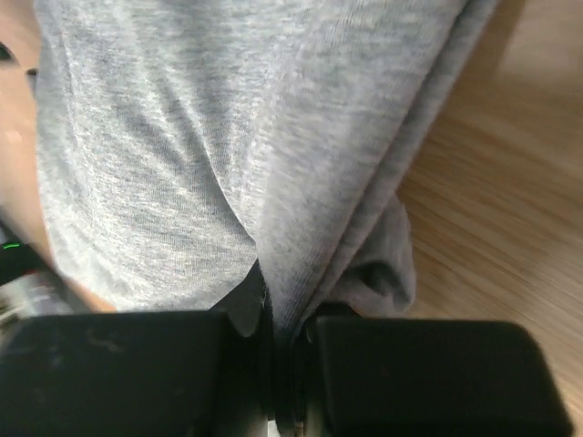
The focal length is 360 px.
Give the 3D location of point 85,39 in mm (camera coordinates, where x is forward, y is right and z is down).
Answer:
(164, -97, -83)

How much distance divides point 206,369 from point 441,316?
11.2cm

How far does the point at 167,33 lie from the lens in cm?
13.8

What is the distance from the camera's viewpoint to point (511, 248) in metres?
0.104

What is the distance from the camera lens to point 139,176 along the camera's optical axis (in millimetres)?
172

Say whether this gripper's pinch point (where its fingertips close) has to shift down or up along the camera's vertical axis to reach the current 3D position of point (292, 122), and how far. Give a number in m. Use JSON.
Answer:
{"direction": "up", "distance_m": 0.048}

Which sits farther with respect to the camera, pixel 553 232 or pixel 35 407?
pixel 553 232

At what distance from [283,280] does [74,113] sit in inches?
6.12

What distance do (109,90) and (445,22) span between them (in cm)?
14.8

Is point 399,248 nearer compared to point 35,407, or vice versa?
point 35,407

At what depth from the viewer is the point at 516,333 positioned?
0.109 feet

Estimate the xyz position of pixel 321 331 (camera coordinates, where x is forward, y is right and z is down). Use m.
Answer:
(0.041, 0.003, 0.013)

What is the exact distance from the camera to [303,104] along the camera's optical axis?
10.7 centimetres

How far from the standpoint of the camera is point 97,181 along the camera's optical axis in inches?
7.28

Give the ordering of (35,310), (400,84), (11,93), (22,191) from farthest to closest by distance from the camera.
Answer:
1. (35,310)
2. (22,191)
3. (11,93)
4. (400,84)

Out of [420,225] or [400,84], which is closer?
[400,84]

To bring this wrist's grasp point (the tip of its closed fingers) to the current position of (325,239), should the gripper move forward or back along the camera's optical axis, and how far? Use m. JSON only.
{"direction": "back", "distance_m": 0.042}

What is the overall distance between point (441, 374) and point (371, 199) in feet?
0.262

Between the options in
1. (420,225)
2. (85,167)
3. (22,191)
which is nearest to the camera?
(420,225)

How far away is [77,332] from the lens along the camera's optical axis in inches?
1.31

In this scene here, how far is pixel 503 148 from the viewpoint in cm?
9.3

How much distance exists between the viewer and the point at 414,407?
0.029m

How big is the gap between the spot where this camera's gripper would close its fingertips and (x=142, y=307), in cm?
11.1

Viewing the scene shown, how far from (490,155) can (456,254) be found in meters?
0.035

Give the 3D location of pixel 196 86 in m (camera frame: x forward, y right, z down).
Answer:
(0.140, -0.038, -0.052)

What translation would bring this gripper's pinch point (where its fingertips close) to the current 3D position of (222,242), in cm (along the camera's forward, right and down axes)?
(1.7, -3.0, -0.7)
